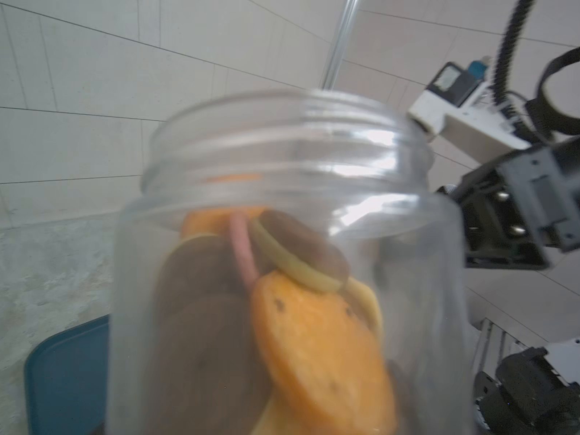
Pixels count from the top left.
**quick q: the spot at (x=33, y=212) under 100 centimeters from the cam? Yes or no?**
yes

**What's the z-distance of the spot at (x=12, y=334) from the camera?**
30.1 centimeters

**The spot at (x=390, y=42) nearer to the lens than the spot at (x=52, y=253)? Yes or no?**
no

**Estimate the distance from the camera to the spot at (x=264, y=16).**
59.2 centimeters

